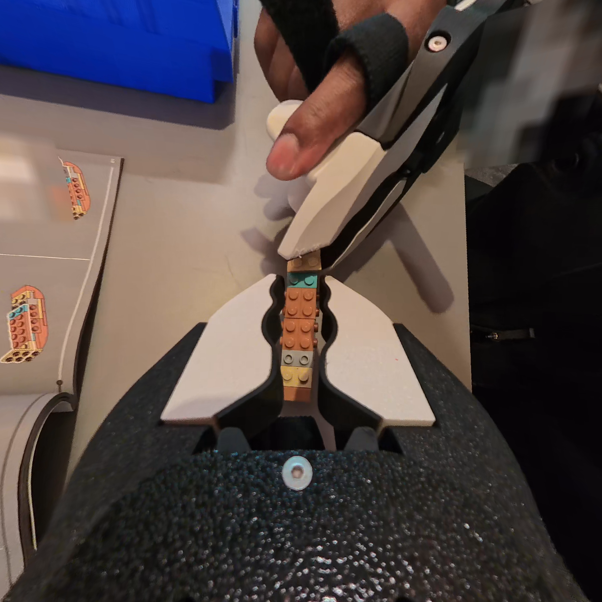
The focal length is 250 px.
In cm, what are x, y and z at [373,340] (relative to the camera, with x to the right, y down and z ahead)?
(2.5, 1.4, 8.6)

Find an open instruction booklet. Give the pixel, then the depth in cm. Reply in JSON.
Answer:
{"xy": [49, 261], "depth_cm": 17.6}

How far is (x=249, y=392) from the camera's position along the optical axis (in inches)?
2.67

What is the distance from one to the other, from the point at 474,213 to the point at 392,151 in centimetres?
24.8

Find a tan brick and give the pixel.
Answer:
[304, 262]

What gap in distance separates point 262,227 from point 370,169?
141mm

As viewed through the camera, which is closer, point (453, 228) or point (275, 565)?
point (275, 565)

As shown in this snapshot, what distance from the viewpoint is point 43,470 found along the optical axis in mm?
149

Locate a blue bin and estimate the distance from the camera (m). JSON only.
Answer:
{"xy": [114, 42], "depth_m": 0.193}

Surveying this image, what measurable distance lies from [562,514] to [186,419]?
0.867 feet

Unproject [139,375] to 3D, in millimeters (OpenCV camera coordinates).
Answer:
(-110, 51, 173)

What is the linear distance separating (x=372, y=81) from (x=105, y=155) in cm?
22.0

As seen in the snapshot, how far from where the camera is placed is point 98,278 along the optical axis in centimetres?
18.4

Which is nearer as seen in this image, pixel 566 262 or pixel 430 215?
pixel 566 262

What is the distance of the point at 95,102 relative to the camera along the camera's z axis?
0.22 m

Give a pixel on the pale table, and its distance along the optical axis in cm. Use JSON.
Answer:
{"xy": [179, 261], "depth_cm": 20.0}

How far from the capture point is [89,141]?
0.684 feet

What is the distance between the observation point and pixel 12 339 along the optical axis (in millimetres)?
154

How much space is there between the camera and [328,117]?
9.7 centimetres

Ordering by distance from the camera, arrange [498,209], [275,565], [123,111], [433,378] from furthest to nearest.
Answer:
[498,209], [123,111], [433,378], [275,565]

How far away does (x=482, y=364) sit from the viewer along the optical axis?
0.776ft
